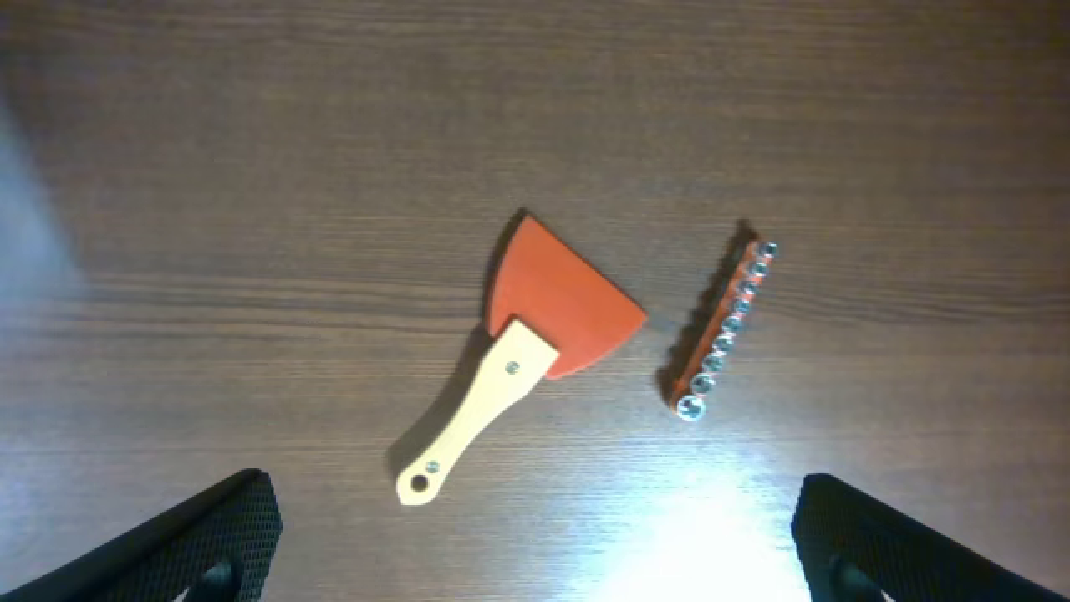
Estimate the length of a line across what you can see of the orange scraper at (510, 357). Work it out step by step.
Physical size ≈ 17.6 cm
Opposite edges: (398, 491), (588, 264)
Size in the image = √((588 − 398)² + (491 − 264)²) = 296 px
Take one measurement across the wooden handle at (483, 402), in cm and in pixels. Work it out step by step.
Physical size ≈ 12.8 cm
Opposite edges: (403, 503), (537, 335)
Size in the image = √((537 − 403)² + (503 − 335)²) = 215 px
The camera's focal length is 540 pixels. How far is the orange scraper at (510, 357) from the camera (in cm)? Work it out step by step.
Depth = focal length × physical size / size in the image = 540 × 17.6 / 296 = 32.1 cm
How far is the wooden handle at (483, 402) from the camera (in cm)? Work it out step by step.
Depth = focal length × physical size / size in the image = 540 × 12.8 / 215 = 32.1 cm
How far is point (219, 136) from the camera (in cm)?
31.1
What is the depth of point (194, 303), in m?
0.315
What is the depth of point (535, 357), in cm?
32.1
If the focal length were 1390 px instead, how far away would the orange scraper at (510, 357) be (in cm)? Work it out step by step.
Depth = focal length × physical size / size in the image = 1390 × 17.6 / 296 = 82.6 cm
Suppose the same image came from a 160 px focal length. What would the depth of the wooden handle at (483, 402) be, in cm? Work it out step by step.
Depth = focal length × physical size / size in the image = 160 × 12.8 / 215 = 9.5 cm
